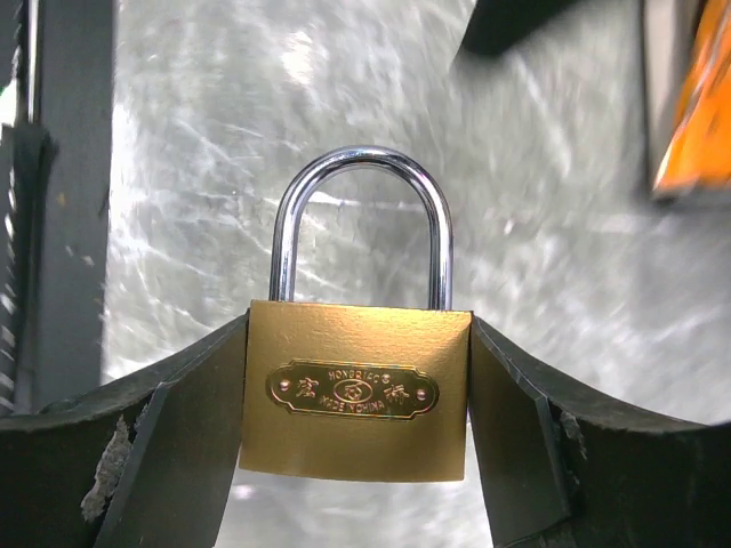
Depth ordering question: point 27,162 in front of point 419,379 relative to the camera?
no
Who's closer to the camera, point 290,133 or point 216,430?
Point 216,430, I think.
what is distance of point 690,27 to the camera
It's roughly 332 mm from the lens.
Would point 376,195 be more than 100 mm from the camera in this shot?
yes
